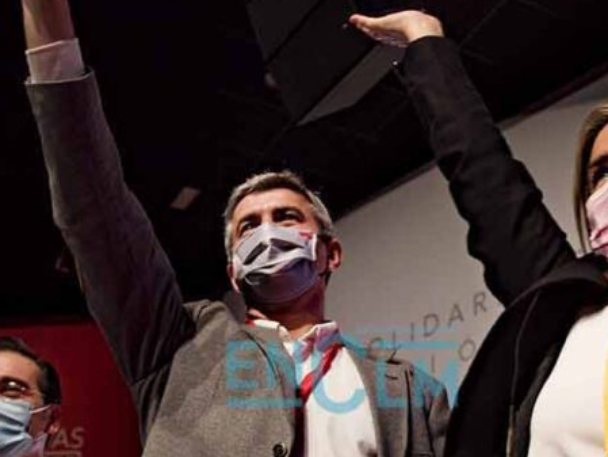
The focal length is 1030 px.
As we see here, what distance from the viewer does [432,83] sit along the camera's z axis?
1772mm

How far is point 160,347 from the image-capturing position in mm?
1915

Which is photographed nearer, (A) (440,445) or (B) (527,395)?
(B) (527,395)

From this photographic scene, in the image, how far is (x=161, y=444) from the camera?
1.77 m

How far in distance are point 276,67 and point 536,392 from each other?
9.48ft

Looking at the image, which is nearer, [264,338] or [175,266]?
[264,338]

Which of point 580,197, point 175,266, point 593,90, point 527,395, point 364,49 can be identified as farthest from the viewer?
point 175,266

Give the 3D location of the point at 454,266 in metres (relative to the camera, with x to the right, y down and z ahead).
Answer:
(0.74, 0.19, 5.06)

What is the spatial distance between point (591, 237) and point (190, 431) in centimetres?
75

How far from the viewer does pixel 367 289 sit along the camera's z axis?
5.58m

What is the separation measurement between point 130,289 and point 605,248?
0.84m

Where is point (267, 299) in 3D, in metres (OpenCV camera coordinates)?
(-0.07, 0.14, 1.99)

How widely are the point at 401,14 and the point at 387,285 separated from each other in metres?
3.56

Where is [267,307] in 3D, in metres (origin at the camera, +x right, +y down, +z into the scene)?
(-0.07, 0.15, 2.01)

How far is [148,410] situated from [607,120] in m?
0.96

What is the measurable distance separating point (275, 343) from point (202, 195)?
180 inches

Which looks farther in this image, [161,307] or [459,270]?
[459,270]

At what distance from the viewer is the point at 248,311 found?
6.70 feet

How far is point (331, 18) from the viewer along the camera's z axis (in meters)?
3.77

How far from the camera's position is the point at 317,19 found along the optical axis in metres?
3.85

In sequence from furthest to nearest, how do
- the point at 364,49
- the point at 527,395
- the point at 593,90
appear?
the point at 593,90 → the point at 364,49 → the point at 527,395

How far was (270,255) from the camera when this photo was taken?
1981 mm

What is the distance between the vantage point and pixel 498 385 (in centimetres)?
148
